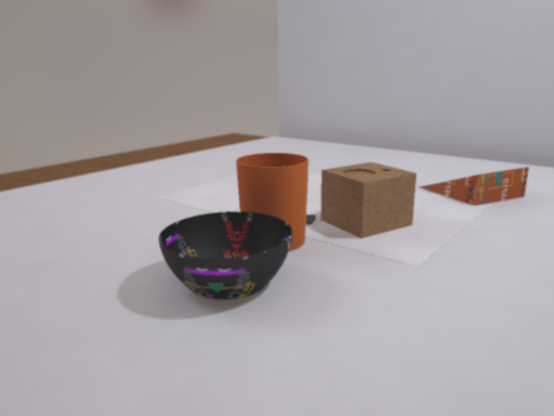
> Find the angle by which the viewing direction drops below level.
about 18°
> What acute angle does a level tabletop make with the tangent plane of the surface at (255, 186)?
about 88°
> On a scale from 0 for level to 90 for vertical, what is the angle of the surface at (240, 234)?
about 66°
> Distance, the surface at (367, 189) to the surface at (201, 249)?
about 0.173 m
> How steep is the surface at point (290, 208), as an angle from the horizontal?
about 87°
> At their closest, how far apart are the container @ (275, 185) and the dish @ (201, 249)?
about 0.007 m
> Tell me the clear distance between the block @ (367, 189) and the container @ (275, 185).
about 0.043 m
